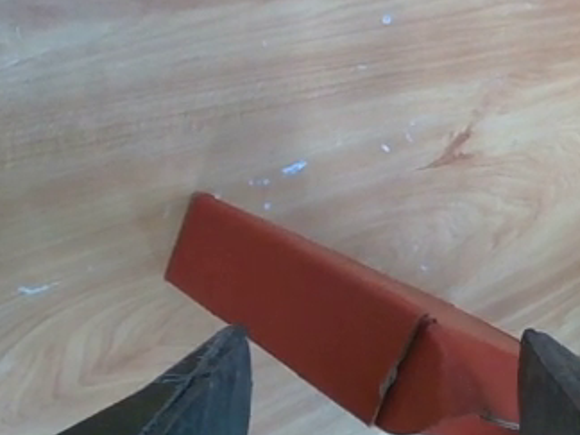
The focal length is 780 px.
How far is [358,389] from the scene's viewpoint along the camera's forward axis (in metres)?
0.158

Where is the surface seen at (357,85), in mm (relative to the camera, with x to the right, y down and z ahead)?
(21, -40, 234)

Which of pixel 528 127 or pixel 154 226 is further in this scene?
pixel 528 127

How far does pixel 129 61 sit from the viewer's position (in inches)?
7.32

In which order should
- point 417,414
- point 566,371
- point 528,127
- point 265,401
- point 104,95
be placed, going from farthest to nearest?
point 528,127 → point 265,401 → point 104,95 → point 417,414 → point 566,371

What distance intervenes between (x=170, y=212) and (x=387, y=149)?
80mm

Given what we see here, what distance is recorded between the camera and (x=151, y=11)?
18.6 centimetres

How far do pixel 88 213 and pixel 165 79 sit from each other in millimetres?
37

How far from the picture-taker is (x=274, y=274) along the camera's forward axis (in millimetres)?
181

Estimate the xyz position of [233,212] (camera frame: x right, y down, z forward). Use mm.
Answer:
(-13, -1, 197)

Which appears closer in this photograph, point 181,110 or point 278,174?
point 181,110

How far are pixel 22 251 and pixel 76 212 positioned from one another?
0.015 meters

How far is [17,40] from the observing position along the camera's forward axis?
0.169m

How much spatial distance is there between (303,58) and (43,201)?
80mm

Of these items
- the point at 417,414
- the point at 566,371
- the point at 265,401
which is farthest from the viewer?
the point at 265,401

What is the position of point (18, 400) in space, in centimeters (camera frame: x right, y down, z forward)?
(-6.4, 4.4, 19.1)

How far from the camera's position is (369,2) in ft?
0.747

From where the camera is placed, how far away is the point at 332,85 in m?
0.228

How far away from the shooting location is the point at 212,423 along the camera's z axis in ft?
0.378

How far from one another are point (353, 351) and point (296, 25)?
9.6 cm

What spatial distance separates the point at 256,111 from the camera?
0.213 metres

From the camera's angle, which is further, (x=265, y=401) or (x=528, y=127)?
(x=528, y=127)

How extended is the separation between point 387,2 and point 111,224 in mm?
105
